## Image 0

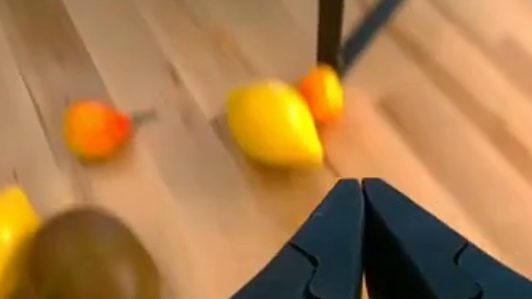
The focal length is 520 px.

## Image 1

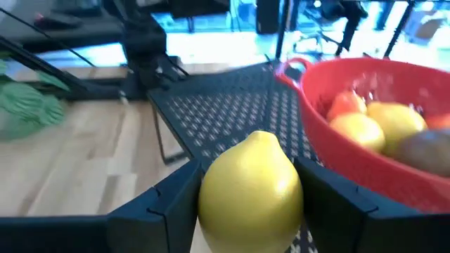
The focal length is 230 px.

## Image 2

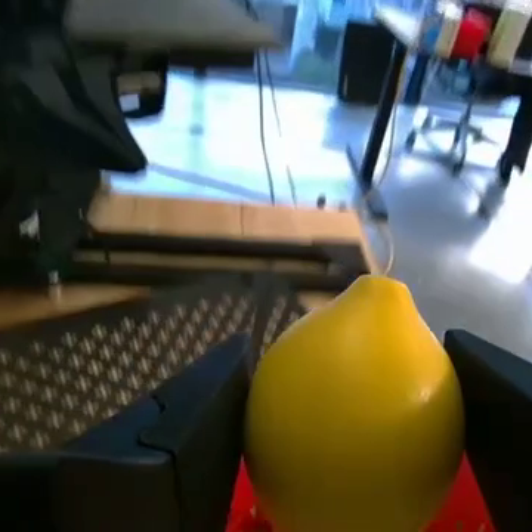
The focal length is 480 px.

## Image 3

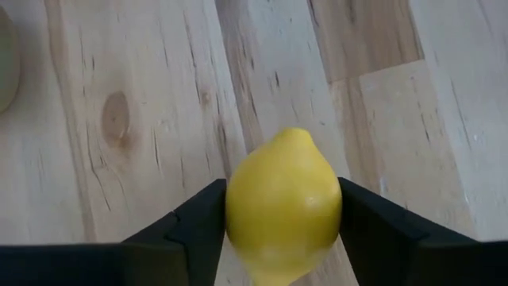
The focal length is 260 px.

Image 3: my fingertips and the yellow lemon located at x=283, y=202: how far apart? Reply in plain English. I estimate 0.029 m.
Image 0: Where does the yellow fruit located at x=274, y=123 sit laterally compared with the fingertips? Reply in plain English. Roughly 0.035 m to the left.
